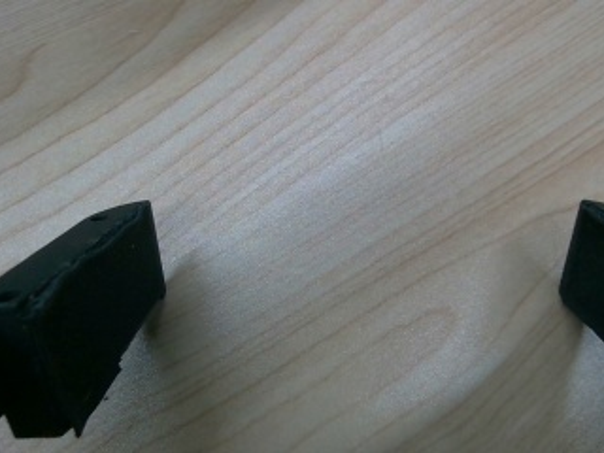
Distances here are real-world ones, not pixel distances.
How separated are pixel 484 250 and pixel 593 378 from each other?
0.119ft

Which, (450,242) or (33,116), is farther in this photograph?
(33,116)

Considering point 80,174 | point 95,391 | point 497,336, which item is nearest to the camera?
point 95,391

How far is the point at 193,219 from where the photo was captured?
106mm

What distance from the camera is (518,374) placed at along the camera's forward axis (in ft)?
0.285

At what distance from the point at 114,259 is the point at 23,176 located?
0.061 m

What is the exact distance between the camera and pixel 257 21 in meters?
0.130

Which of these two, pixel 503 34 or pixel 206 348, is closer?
pixel 206 348

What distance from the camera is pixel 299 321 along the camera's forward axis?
95 mm

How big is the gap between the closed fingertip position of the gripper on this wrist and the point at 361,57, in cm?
5.5

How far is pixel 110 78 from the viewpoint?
0.125 metres

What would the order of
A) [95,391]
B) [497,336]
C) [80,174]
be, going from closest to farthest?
[95,391] < [497,336] < [80,174]

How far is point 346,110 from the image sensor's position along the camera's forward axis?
116 millimetres

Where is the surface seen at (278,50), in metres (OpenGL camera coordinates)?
(-0.007, 0.054, -0.126)

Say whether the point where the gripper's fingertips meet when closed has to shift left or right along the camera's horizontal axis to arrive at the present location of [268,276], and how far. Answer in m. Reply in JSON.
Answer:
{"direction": "left", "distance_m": 0.026}

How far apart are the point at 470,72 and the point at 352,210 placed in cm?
5.8

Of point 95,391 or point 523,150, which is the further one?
point 523,150

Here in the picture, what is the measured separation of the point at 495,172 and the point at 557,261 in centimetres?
2.7

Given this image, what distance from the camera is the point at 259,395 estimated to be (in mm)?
89

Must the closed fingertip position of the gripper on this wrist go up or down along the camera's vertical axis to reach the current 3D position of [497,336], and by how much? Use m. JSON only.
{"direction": "down", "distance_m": 0.023}

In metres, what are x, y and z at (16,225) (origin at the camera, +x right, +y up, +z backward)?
(-0.072, 0.000, -0.108)

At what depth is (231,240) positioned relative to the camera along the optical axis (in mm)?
103

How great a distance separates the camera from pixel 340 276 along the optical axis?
9.8cm

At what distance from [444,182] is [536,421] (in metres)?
0.059

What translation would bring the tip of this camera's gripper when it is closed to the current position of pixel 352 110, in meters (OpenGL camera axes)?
(-0.004, 0.035, -0.005)

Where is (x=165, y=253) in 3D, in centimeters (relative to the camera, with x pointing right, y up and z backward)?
(-3.3, -0.7, -10.3)
